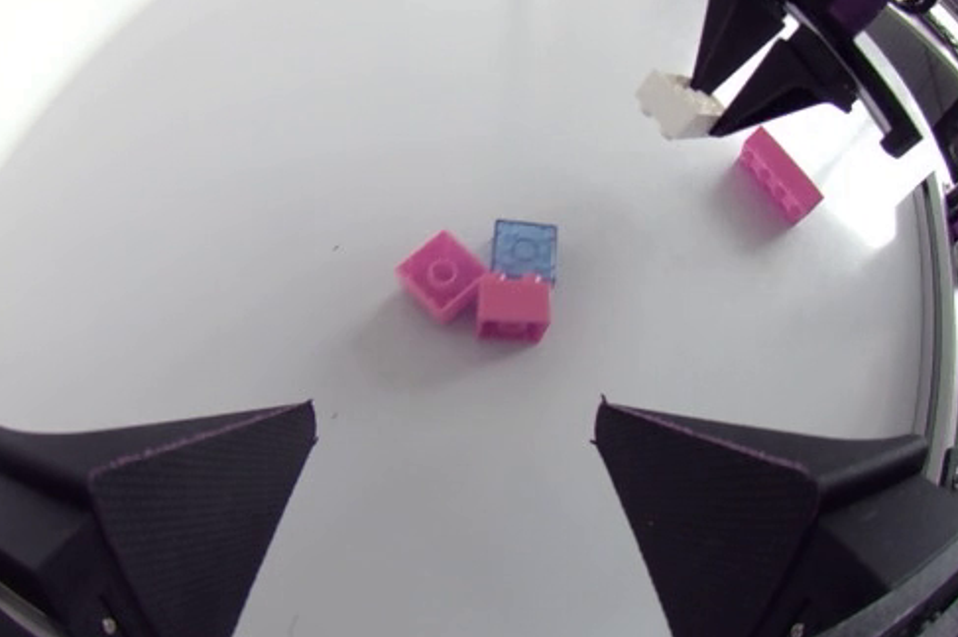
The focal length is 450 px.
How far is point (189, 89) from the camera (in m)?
0.298
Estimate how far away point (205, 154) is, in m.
0.268
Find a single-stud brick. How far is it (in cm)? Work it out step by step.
Pixel: (439, 272)
Endpoints: (417, 300), (469, 252)
Span in pixels = √((469 − 417)² + (300 − 252)²) = 71 px
Real span ≈ 3.4 cm
Depth = focal length × real span / span in pixels = 450 × 3.4 / 71 = 21.5 cm
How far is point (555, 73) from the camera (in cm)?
28.1
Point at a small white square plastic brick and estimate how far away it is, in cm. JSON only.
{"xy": [683, 109], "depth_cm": 18.3}
